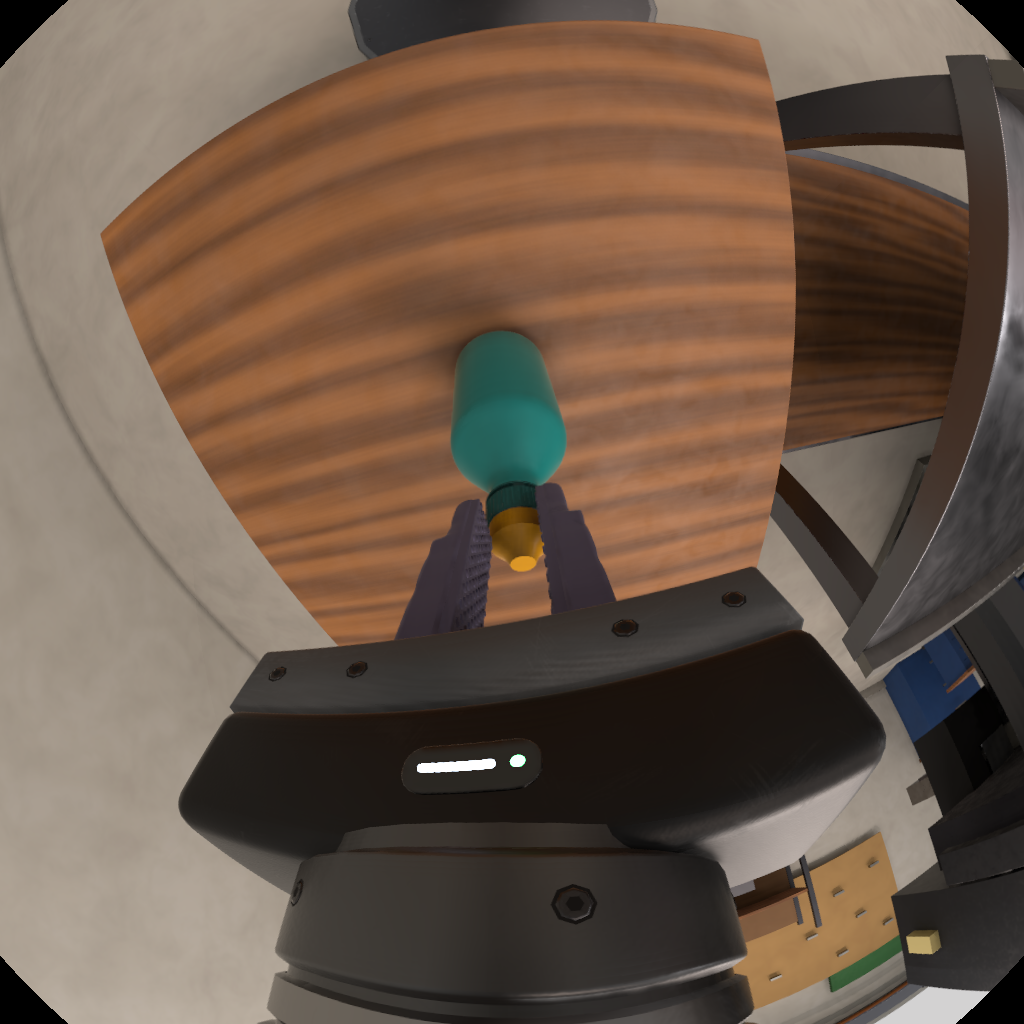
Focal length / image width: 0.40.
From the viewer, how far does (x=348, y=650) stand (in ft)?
0.252

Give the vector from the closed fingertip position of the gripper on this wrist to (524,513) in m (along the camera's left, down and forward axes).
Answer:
(-0.005, -0.001, 0.003)

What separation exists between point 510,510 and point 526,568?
2.8 cm

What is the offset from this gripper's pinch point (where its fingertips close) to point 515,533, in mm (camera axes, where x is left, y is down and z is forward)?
(-1, 8, -1)

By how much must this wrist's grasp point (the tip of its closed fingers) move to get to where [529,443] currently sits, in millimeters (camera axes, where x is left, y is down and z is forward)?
(-9, -39, 31)

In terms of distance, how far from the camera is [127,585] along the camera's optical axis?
1.152 m

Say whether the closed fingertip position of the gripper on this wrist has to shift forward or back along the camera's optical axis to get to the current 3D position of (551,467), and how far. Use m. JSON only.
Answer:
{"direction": "forward", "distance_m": 0.047}

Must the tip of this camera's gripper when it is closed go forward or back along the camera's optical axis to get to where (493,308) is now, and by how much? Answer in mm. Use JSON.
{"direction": "forward", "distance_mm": 104}

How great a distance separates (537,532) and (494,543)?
0.069 feet

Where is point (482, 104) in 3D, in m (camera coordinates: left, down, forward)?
(0.021, -0.290, 0.187)

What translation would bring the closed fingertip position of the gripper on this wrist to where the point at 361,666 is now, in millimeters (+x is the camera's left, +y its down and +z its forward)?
(29, 28, -115)

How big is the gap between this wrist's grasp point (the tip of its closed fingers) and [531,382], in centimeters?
9.6

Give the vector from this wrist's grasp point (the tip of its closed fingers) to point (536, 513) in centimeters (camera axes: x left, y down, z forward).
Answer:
(-1.1, -0.1, 0.6)

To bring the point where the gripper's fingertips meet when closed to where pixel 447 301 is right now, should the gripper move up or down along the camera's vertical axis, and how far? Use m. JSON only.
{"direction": "up", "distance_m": 0.164}

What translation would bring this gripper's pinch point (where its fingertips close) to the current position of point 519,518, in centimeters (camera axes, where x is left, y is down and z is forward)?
(-0.3, 0.1, 0.0)

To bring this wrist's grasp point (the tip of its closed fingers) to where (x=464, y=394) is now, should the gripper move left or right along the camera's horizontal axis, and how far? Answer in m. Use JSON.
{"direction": "left", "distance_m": 0.030}

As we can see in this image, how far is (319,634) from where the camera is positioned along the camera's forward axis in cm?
172.6

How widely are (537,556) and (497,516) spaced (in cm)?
2.7

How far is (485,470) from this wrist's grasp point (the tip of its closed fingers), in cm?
4.4

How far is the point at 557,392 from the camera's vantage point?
0.338 metres
